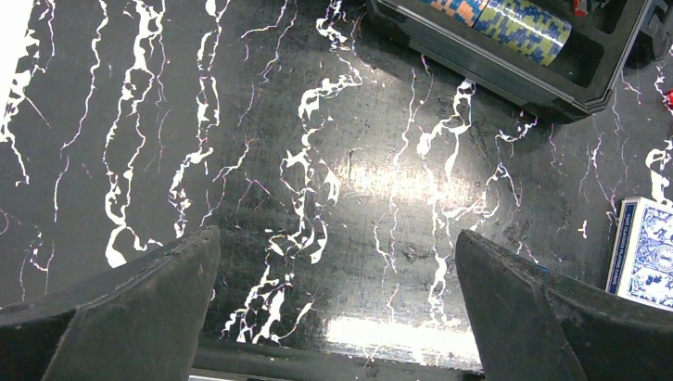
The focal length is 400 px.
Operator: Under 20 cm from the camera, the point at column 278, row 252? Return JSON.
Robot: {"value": false}
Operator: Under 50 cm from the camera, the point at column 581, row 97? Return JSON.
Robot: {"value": true}
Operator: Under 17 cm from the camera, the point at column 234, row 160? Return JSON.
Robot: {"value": false}
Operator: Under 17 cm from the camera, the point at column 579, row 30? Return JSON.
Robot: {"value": false}
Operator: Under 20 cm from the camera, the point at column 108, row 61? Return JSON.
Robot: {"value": false}
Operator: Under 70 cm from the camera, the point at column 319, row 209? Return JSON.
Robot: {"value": true}
